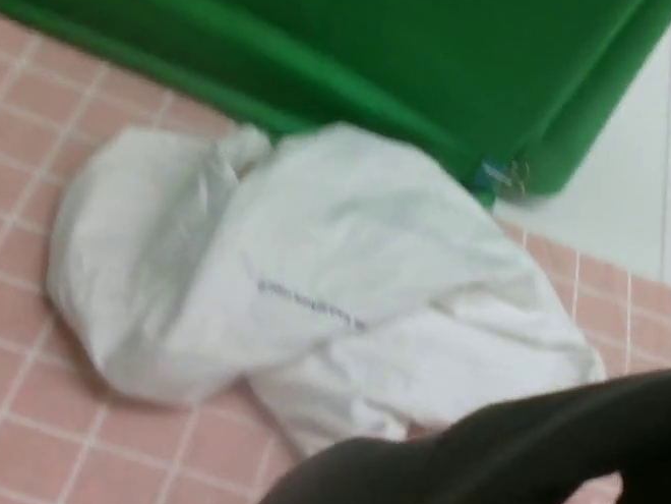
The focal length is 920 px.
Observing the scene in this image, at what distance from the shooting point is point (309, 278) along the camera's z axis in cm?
55.5

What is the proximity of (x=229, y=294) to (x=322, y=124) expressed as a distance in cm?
18.2

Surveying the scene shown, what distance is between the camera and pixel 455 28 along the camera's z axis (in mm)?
581

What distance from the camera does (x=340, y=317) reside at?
0.551 m

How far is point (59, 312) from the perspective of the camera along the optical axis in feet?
1.875

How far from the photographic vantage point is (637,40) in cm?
56.4

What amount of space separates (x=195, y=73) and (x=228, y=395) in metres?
0.237

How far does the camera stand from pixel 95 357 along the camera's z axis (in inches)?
20.98

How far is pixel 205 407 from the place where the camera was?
0.564 m

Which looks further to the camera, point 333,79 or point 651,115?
point 651,115

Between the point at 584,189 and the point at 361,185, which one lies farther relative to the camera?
the point at 584,189

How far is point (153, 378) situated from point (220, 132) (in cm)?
21.2

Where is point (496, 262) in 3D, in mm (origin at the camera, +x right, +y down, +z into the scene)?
(106, 7, 599)

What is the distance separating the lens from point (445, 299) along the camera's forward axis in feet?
1.948

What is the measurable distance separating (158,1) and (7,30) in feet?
0.379

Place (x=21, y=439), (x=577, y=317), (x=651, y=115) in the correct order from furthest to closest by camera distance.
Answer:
(x=651, y=115)
(x=577, y=317)
(x=21, y=439)

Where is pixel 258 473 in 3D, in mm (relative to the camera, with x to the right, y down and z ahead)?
(-44, 130, 551)

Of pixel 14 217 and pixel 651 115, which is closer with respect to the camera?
pixel 14 217

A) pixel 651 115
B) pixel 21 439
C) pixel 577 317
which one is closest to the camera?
pixel 21 439

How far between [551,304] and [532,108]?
0.136 metres

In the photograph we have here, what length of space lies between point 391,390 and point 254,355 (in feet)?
0.272

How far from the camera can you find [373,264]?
1.857 feet

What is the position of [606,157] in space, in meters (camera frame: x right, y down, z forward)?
(0.236, -0.083, 0.785)
